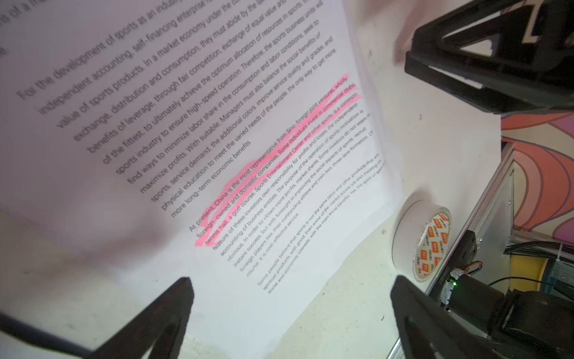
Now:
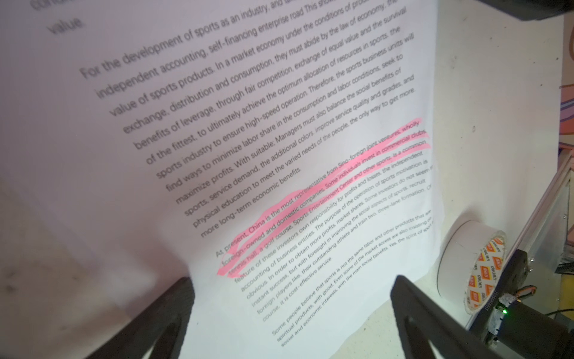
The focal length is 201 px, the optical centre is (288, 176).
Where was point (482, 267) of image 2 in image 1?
[432, 243]
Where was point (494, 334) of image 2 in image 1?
[446, 304]
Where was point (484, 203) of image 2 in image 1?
[434, 185]
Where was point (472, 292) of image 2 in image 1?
[423, 264]
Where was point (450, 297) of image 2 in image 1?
[403, 266]
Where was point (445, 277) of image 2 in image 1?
[398, 249]
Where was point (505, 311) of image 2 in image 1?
[455, 284]
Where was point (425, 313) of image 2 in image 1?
on the gripper
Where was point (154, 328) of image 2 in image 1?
on the gripper
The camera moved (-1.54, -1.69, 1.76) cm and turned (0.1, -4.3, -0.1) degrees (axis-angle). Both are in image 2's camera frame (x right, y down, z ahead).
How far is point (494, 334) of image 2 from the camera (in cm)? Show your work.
In image 1: (446, 304)
Lens distortion: small, but non-square pixels can throw off triangulation
Estimated depth ~ 28.7 cm
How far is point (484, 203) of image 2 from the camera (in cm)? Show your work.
In image 1: (434, 185)
Lens distortion: small
Without the rotation = (434, 185) rotated by (-0.1, 4.3, 0.1) degrees = (458, 186)
Shift in x = 458 - 484 = -26 px
Pixels from centre = 458 - 288 = 170 px
Depth = (focal length * move right - pixels from centre * move ahead) / shift = (201 * (-1.54) - 170 * 1.76) / (-26) = (-309.54 - 299.2) / (-26) = -608.74 / (-26) = 23.4 cm
